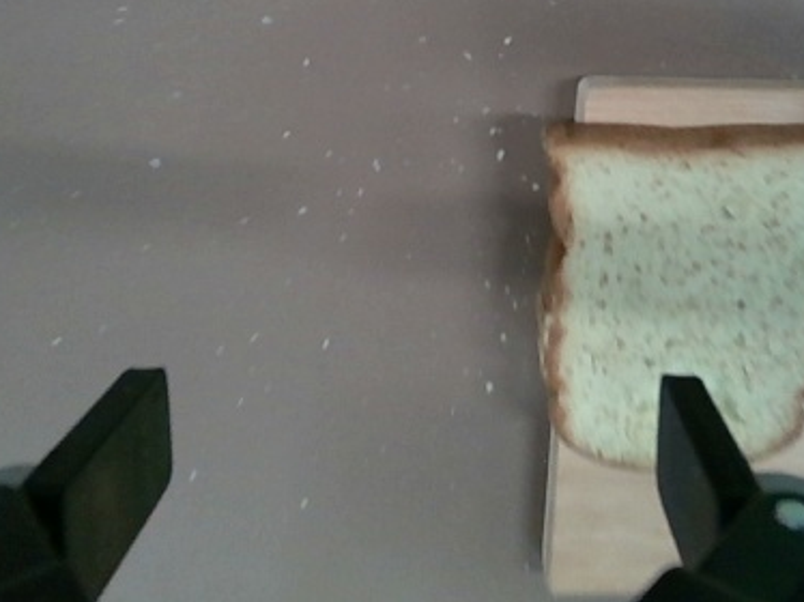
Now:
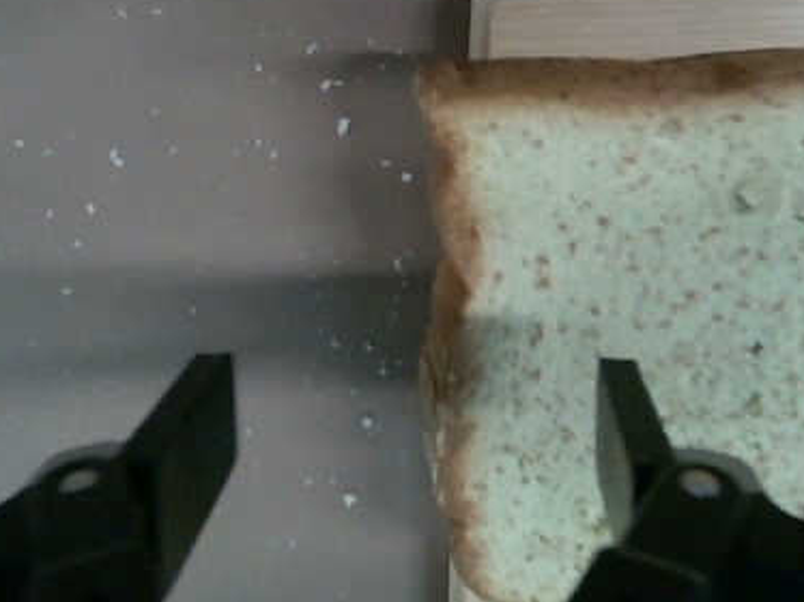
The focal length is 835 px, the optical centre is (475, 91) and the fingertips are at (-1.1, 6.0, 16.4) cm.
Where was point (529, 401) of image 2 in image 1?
[598, 320]
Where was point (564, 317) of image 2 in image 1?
[620, 271]
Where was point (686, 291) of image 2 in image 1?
[694, 262]
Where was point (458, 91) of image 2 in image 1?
[564, 140]
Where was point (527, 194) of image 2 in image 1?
[600, 198]
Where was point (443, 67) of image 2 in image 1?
[558, 126]
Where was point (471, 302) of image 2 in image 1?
[567, 257]
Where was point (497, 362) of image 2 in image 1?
[581, 293]
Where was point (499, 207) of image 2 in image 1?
[584, 204]
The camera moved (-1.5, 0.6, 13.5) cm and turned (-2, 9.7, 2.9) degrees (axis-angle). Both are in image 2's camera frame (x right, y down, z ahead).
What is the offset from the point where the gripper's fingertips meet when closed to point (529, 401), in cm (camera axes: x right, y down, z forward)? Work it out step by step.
In image 1: (598, 320)
Lens distortion: small
Without the rotation = (598, 320) rotated by (2, -9.7, -2.9) degrees = (466, 284)
Disparity in y = 284 - 401 = -117 px
Pixels from centre = 284 - 91 = 193 px
Depth = (focal length * move down - pixels from centre * move ahead) / disparity = (835 * 0.6 - 193 * 13.5) / (-117) = (501 - 2605.5) / (-117) = -2104.5 / (-117) = 18.0 cm
Right of the camera = (x - centre x) * depth / focal length = (529 - 475) * 18.0 / 835 = 1.2 cm
Down from the camera = (y - centre y) * depth / focal length = (401 - 91) * 18.0 / 835 = 6.7 cm
From the fingertips = (right, down, depth) - fingertips = (1.2, 6.7, 18.0) - (-1.1, 6.0, 16.4) = (2.3, 0.7, 1.6) cm
Would the fingertips close on that exact spot? no
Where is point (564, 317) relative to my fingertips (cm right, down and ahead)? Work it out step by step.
In image 1: (620, 271)
Lens distortion: small
Without the rotation = (620, 271) rotated by (2, -9.7, -2.9) degrees = (485, 234)
Disparity in y = 234 - 317 = -83 px
Pixels from centre = 234 - 91 = 143 px
Depth = (focal length * move down - pixels from centre * move ahead) / disparity = (835 * 0.6 - 143 * 13.5) / (-83) = (501 - 1930.5) / (-83) = -1429.5 / (-83) = 17.2 cm
Right of the camera = (x - centre x) * depth / focal length = (564 - 475) * 17.2 / 835 = 1.8 cm
Down from the camera = (y - centre y) * depth / focal length = (317 - 91) * 17.2 / 835 = 4.7 cm
From the fingertips = (right, down, depth) - fingertips = (1.8, 4.7, 17.2) - (-1.1, 6.0, 16.4) = (2.9, -1.3, 0.8) cm
Would the fingertips close on that exact spot? maybe
